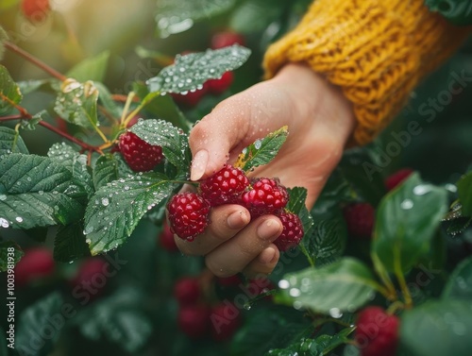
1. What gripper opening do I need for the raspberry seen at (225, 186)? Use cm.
2.0 centimetres
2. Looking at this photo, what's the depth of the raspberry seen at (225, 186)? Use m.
0.341 metres
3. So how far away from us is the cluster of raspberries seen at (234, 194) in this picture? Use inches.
13.6 inches
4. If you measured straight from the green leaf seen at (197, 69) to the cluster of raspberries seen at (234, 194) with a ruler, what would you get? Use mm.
71 millimetres
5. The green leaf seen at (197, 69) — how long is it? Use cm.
5.1 centimetres
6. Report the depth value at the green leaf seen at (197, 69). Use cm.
38.1 centimetres
